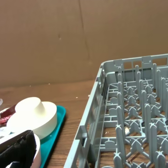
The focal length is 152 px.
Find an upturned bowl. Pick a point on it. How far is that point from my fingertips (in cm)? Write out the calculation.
Where the fingertips would meet: pixel (106, 138), depth ≈ 9.5 cm
Upturned bowl: pixel (33, 118), depth ≈ 34.0 cm
Forward = object depth − fingertip depth = 34.0 − 9.5 = 24.5 cm
Right of the fingertips ≈ -16.5 cm
Down from the fingertips ≈ 4.5 cm
Distance = √(forward² + right² + down²) = √(24.5² + (-16.5)² + 4.5²) = 29.9 cm
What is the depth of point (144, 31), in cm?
55.2
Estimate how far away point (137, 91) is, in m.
0.487
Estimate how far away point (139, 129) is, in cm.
32.4
